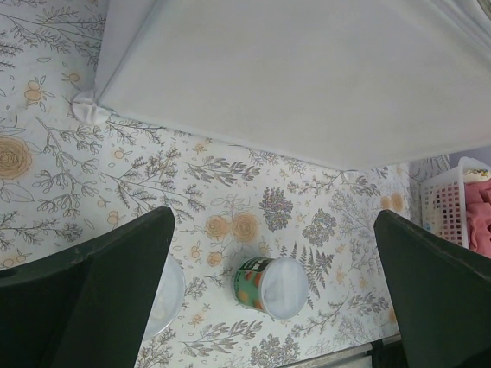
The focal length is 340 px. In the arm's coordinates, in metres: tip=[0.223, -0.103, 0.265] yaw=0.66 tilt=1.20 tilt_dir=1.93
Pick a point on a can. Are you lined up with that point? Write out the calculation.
Can: pixel (270, 286)
Where the gripper would land if it went straight down: (121, 235)
Offset right in the image ≈ 0.144 m
Offset up in the image ≈ -0.053 m
Image right, in the arm's axes = (cos(yaw), sin(yaw)) = (cos(0.66), sin(0.66)) = (0.790, 0.613)
Image up, in the arm's axes = (-sin(yaw), cos(yaw)) = (-0.613, 0.790)
Move = offset right × image right + offset up × image up = 0.144 × (0.790, 0.613) + (-0.053) × (-0.613, 0.790) = (0.146, 0.046) m
Target = tip + move = (0.223, -0.103) + (0.146, 0.046) = (0.369, -0.057) m
Length of the move = √(0.146² + 0.046²) = 0.153 m
Lined up (within 0.02 m)? 0.153 ≥ 0.02, so no
